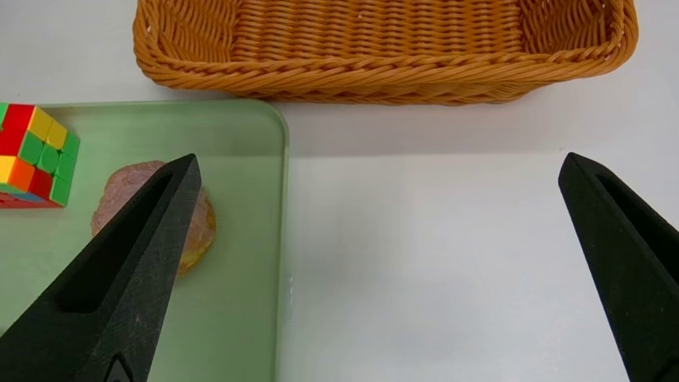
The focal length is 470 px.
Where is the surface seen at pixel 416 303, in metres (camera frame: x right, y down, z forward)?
(0.049, 0.072, 0.301)

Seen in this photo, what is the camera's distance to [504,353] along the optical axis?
28.7cm

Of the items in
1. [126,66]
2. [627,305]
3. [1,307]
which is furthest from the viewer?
[126,66]

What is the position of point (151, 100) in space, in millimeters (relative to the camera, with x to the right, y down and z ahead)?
(-142, -68, 355)

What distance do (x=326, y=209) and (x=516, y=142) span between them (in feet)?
0.475

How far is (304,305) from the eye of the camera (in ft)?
1.000

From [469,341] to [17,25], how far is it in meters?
0.445

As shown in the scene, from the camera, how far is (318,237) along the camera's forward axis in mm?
321

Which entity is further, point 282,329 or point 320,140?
point 320,140

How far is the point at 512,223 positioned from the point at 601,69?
11.0cm

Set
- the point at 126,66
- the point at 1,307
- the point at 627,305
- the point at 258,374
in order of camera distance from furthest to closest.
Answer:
1. the point at 126,66
2. the point at 1,307
3. the point at 258,374
4. the point at 627,305

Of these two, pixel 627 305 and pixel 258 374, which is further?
pixel 258 374

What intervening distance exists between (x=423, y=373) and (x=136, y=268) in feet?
0.795

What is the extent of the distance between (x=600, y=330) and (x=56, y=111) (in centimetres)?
41.2

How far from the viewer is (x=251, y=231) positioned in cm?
32.3

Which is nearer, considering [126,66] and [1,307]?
[1,307]

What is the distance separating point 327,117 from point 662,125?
242mm

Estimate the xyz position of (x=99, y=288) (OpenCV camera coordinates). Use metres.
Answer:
(-0.043, 0.017, 0.083)

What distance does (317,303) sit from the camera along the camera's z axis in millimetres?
305

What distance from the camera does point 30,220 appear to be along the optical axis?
0.335 meters

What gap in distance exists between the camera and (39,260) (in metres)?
0.323

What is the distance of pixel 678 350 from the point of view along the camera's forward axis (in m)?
0.073

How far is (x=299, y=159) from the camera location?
0.343 metres
